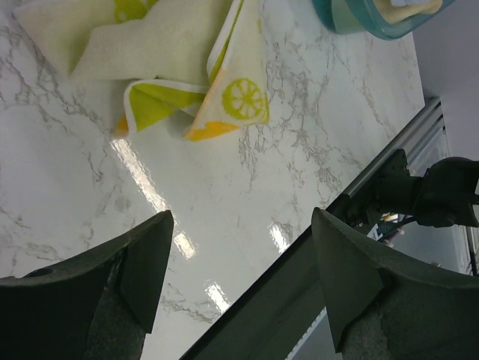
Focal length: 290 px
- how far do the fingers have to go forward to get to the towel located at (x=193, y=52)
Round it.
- The gripper's remaining advance to be level with the towel located at (x=193, y=52) is 15cm.
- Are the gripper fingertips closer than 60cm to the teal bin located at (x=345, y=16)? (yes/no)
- Yes.
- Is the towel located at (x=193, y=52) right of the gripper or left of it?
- The side of the gripper that the towel located at (x=193, y=52) is on is the left.
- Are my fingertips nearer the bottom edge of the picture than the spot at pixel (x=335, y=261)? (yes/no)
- No.
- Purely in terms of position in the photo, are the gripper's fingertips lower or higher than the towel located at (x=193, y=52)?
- In the photo, the gripper's fingertips appear lower than the towel located at (x=193, y=52).
